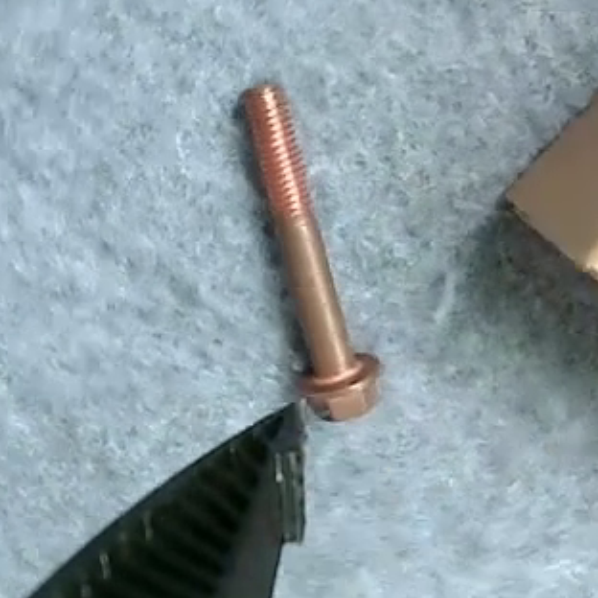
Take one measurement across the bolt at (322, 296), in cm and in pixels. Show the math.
Real size: about 7.5 cm
Edge pixels: (279, 88), (348, 419)
Apparent size = sqrt((348 - 279)^2 + (419 - 88)^2) = 338 px
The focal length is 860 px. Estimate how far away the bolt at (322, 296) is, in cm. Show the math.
Distance from the camera = focal length * real size / apparent size = 860 * 7.5 / 338 = 19.1 cm
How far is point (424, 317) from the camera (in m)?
0.20
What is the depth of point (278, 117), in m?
0.18
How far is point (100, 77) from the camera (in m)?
0.18
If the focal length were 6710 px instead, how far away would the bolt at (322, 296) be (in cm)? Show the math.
Distance from the camera = focal length * real size / apparent size = 6710 * 7.5 / 338 = 148.9 cm
